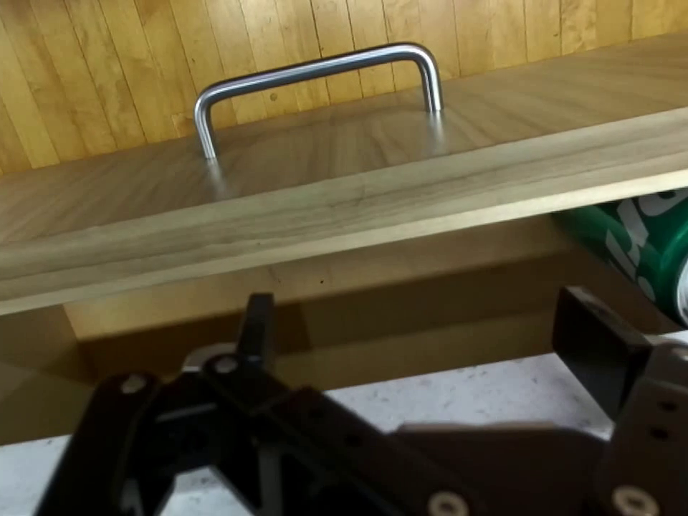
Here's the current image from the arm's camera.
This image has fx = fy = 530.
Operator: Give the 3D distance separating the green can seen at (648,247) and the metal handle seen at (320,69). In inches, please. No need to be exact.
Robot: 6 in
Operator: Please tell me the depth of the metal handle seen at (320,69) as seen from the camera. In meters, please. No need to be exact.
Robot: 0.23 m
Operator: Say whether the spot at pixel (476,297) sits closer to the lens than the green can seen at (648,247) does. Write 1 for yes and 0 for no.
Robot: 0
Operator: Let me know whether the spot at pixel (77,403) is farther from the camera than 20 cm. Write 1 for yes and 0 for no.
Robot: 1
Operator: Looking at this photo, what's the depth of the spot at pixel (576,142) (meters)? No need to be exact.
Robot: 0.17 m
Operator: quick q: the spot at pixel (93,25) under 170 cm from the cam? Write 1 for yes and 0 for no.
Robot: 1
